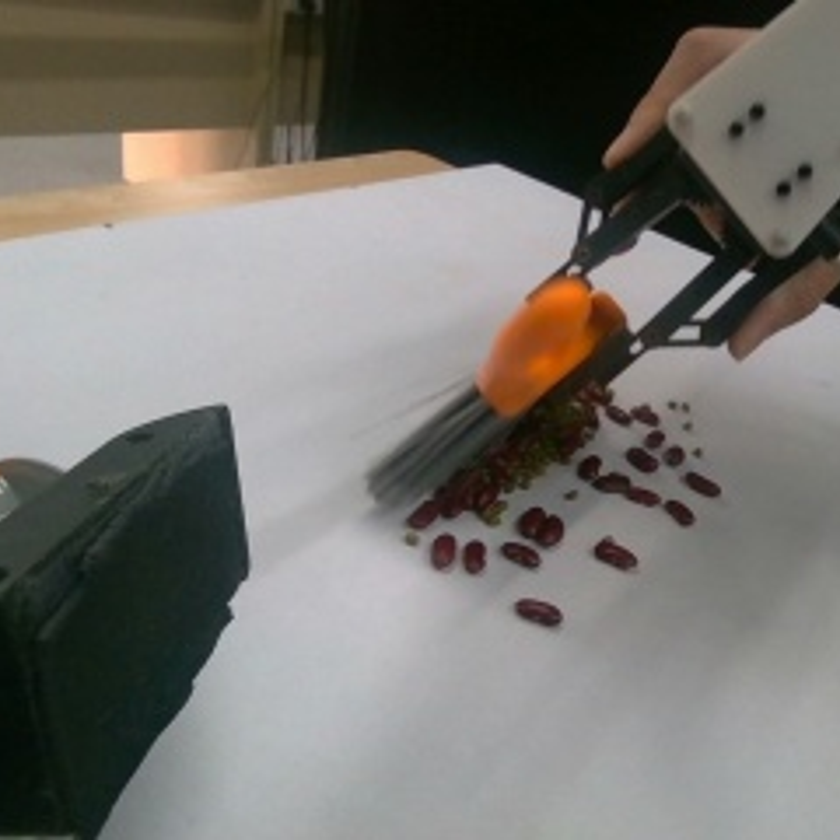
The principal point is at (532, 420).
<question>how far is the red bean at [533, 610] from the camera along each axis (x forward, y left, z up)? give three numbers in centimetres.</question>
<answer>[25.9, -0.1, -6.5]</answer>
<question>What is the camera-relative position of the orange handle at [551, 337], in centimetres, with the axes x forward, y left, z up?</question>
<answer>[26.9, -0.7, 2.9]</answer>
